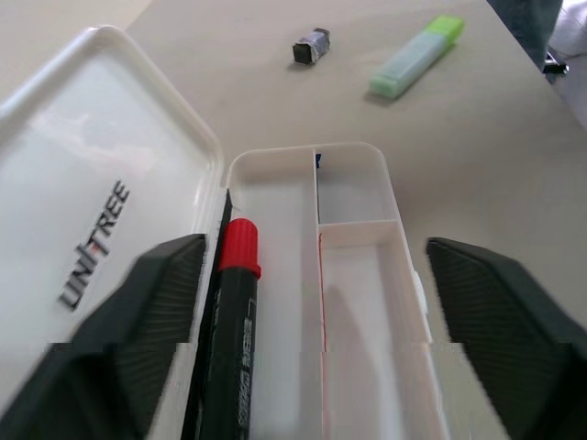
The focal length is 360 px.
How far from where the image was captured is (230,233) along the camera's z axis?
164 millimetres

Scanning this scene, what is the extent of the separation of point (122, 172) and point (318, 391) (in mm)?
110

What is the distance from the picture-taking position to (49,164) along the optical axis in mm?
110

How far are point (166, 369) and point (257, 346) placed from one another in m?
0.07

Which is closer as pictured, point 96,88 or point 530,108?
point 96,88

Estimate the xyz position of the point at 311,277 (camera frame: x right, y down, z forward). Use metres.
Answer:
(0.008, 0.025, 0.162)

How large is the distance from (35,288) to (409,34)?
0.33m

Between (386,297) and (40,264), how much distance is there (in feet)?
0.41

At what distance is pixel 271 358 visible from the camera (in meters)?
0.14

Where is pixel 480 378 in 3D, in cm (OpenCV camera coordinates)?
(4.2, 3.5, 8.0)

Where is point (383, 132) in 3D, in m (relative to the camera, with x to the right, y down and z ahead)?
(0.058, -0.057, 0.230)

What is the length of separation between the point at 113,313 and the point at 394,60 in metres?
0.26

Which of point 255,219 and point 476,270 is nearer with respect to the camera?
point 476,270

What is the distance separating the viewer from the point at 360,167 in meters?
0.20

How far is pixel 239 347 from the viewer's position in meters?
0.13

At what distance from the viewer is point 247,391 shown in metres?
0.12

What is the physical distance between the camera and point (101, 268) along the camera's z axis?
0.381ft

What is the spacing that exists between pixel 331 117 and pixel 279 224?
9.8 cm

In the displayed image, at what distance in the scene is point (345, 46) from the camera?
1.005 feet

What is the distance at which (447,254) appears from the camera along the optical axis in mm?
95

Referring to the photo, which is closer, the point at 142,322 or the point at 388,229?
the point at 142,322

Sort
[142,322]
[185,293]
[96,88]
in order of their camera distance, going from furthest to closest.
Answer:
[96,88] → [185,293] → [142,322]

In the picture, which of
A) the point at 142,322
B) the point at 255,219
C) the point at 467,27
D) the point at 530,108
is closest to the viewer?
the point at 142,322
